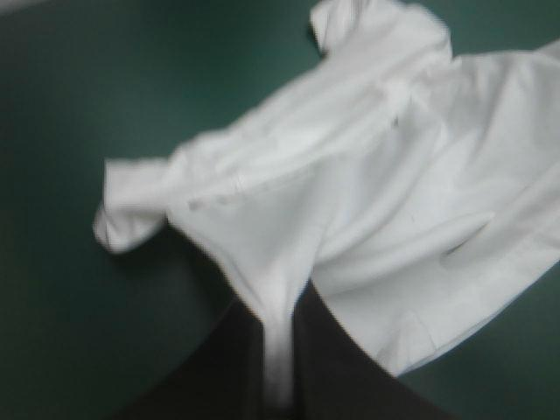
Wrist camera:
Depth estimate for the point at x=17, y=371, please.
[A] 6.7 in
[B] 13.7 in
B

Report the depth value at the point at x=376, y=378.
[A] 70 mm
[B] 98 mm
A

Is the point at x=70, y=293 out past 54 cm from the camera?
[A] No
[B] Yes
A

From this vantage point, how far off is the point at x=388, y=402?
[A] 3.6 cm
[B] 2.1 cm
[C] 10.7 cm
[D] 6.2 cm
D

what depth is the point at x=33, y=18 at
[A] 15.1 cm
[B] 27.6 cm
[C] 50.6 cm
C

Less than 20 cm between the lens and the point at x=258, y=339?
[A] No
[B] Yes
B

